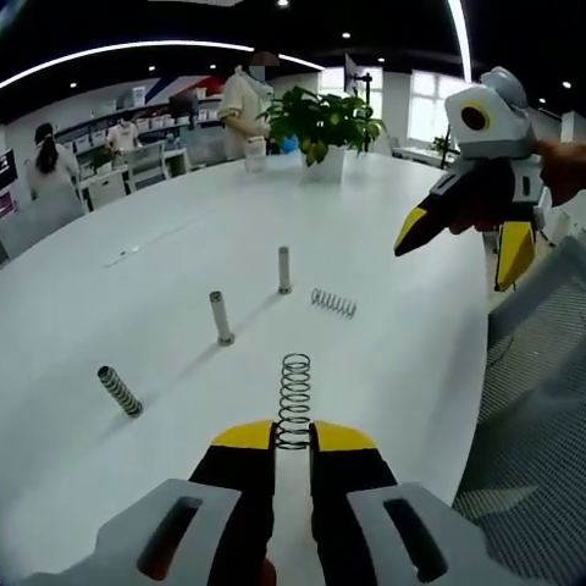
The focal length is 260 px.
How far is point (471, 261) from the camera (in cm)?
39.2
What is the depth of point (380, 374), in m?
0.22
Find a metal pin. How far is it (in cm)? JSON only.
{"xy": [226, 338], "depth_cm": 24.6}
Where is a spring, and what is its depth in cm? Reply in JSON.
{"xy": [324, 299], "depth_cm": 30.2}
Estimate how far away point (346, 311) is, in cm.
28.7
